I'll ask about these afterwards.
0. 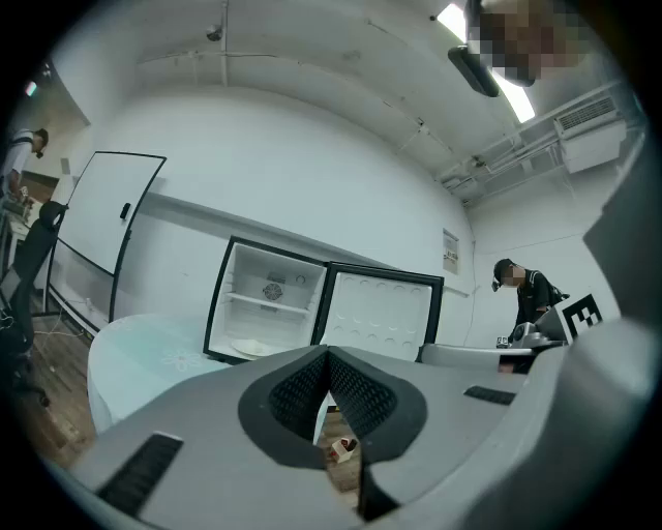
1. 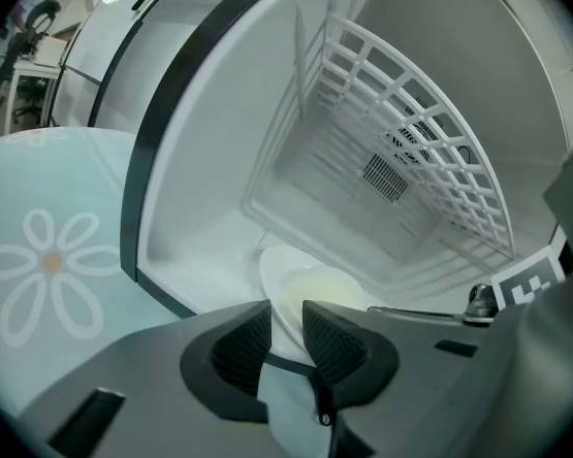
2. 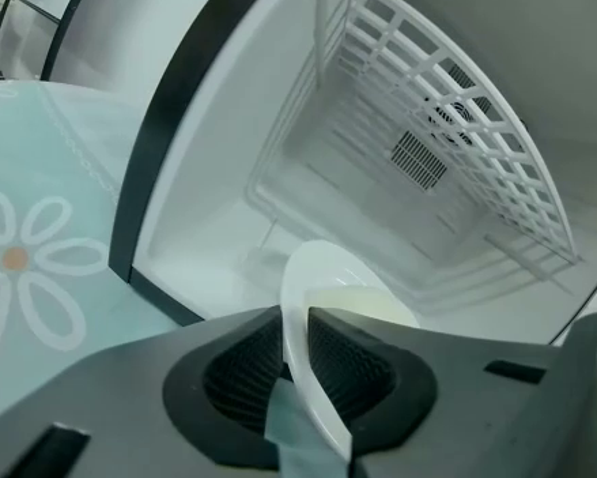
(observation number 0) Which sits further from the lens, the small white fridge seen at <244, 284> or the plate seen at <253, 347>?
The small white fridge is further away.
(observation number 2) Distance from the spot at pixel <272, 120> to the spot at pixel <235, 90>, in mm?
79 millimeters or so.
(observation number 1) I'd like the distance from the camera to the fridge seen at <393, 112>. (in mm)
I'd estimate 108 millimeters.
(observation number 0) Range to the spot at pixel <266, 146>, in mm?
Depth: 1113 millimeters.
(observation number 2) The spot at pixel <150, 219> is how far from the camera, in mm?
The spot at pixel <150, 219> sits about 96 millimeters away.
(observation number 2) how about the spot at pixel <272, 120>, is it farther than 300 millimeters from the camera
No.
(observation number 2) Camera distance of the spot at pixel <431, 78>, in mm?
I'd estimate 193 millimeters.
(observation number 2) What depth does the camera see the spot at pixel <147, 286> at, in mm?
119 millimeters.
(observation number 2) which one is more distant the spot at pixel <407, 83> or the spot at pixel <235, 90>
The spot at pixel <407, 83>, it's more distant.
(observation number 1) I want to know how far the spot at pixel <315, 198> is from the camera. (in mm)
It's about 259 millimeters away.
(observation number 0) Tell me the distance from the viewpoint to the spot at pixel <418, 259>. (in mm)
About 1537 millimeters.
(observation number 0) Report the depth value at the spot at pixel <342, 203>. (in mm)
Roughly 1296 millimeters from the viewpoint.
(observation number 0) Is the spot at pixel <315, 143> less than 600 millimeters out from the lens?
No.
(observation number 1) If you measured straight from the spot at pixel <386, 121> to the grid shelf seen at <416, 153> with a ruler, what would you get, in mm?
Close to 54 millimeters.
